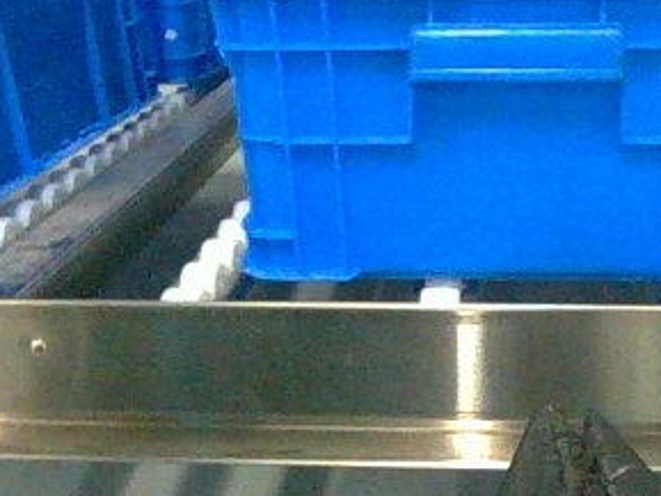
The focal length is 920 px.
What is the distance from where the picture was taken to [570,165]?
1.561 ft

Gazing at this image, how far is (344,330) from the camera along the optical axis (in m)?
0.466

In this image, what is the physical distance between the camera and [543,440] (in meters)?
0.089

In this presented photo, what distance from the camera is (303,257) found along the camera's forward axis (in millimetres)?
527

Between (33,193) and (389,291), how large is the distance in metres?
0.347

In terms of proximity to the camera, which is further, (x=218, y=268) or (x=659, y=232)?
(x=218, y=268)

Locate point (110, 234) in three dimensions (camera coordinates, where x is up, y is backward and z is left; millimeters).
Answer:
(8, -619, 139)

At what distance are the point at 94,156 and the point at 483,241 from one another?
16.86 inches

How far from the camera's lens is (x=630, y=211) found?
0.481m

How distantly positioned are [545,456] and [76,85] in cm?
78.0

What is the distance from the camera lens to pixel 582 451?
8.6cm

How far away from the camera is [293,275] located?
0.531 meters

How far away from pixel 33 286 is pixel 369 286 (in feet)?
0.609

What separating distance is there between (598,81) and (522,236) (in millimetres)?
96

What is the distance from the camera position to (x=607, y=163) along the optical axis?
1.549 feet

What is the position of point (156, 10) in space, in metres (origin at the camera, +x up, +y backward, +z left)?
(0.244, -0.982, 0.174)

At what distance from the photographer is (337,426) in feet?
1.605

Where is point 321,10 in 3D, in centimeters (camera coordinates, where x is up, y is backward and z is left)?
(11.8, -46.2, 0.3)

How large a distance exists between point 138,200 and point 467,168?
0.273 m
